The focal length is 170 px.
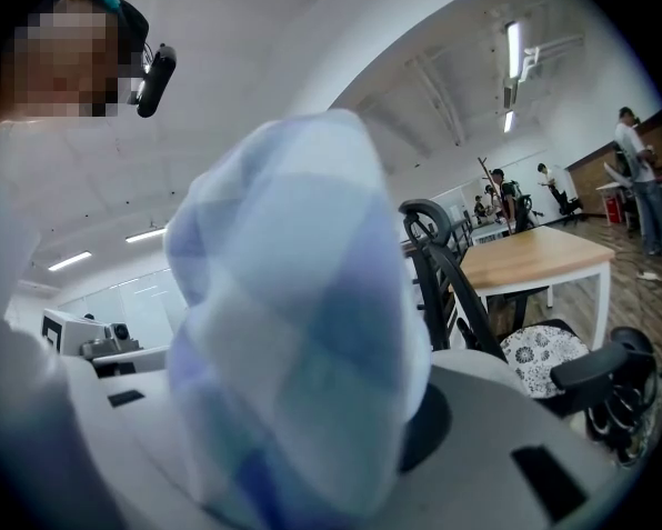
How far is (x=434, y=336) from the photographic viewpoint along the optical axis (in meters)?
0.936

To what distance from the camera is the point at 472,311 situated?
297mm

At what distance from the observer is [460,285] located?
0.294 m

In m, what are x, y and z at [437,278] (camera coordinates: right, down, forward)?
(0.671, 0.081, 0.967)

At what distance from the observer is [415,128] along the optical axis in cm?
299.8

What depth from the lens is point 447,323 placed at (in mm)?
982

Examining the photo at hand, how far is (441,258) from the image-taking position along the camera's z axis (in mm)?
333

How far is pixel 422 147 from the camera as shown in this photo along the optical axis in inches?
148.13

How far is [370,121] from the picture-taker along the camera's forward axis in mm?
2643

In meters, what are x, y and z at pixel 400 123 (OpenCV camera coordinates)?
(1.484, -2.972, 2.819)

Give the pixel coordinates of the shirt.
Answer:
(297, 351)
